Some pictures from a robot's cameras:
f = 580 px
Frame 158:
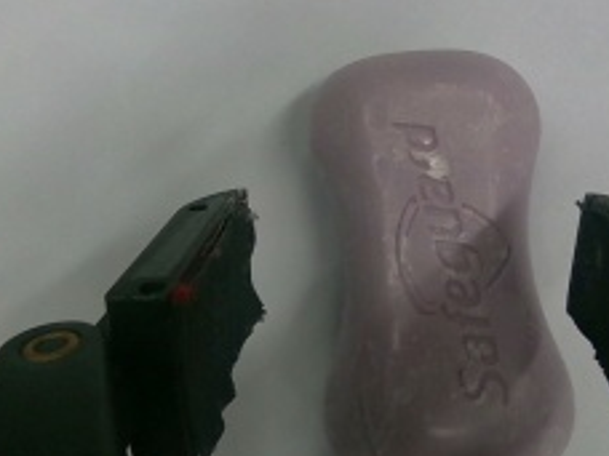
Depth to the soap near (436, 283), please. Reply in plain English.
Close to 11.0 centimetres.
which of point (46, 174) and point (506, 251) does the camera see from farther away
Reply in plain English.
The more distant is point (46, 174).
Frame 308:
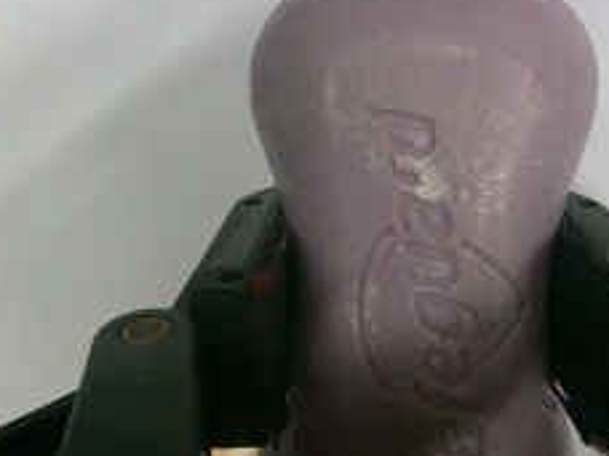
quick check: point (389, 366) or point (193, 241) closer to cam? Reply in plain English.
Point (389, 366) is the nearer one.
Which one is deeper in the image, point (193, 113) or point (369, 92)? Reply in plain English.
Point (193, 113) is further.
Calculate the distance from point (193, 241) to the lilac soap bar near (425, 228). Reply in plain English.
Looks like 14.3 centimetres.
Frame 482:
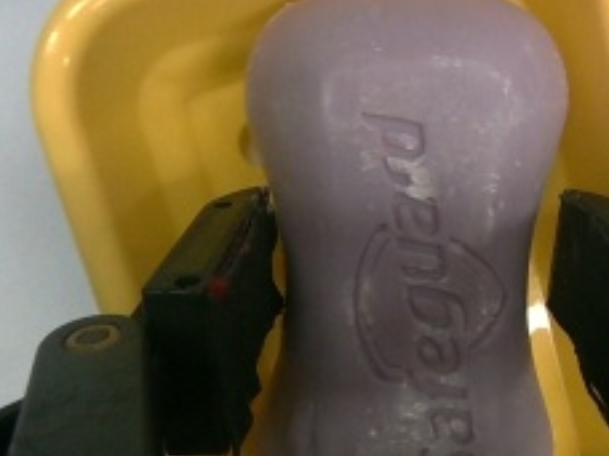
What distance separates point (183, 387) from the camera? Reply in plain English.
Approximately 7.1 centimetres.
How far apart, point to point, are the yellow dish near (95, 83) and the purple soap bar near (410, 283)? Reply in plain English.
approx 5.3 centimetres
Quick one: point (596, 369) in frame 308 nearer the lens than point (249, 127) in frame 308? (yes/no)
Yes
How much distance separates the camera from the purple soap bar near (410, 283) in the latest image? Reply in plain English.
Roughly 7.7 centimetres from the viewpoint.
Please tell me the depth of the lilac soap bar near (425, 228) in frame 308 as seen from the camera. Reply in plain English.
Its depth is about 7.9 centimetres.
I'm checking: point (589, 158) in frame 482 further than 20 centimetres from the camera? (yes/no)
No
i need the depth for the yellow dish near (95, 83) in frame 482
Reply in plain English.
8.6 centimetres or so.
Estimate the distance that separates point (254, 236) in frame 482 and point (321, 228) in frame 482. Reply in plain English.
I get 1.0 centimetres.
